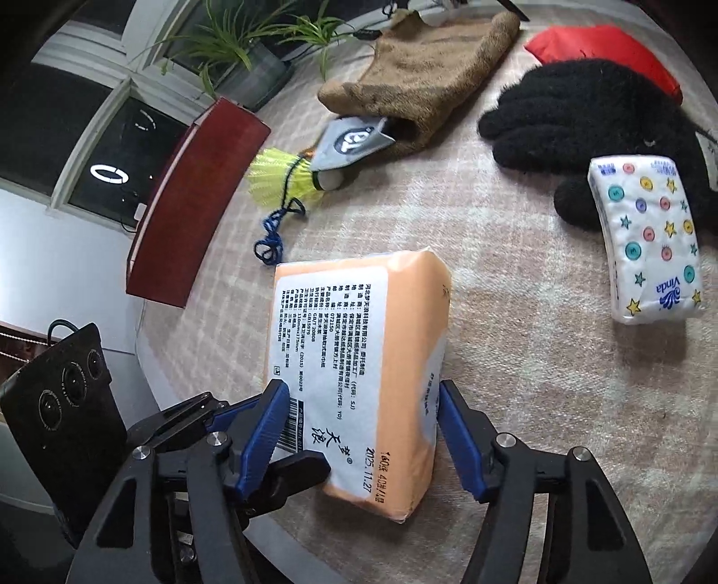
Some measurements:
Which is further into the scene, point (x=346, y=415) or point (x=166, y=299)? point (x=166, y=299)
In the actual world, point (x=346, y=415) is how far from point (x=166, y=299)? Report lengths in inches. roughly 14.6in
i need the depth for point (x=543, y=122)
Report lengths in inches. roughly 4.1in
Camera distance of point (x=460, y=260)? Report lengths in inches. roughly 5.8in
